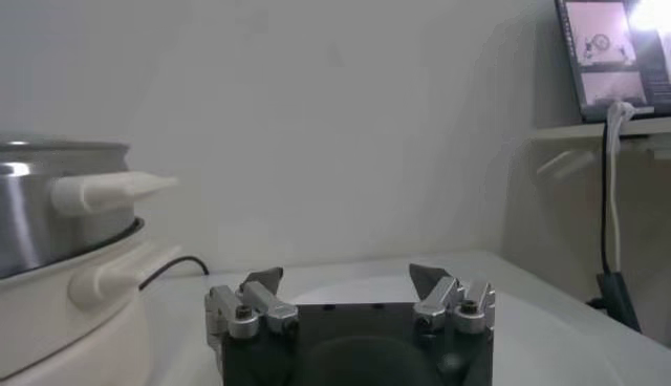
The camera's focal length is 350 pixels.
<question>The handle at x=96, y=193, length end to end? A rough figure will do.</question>
<answer>77 mm</answer>
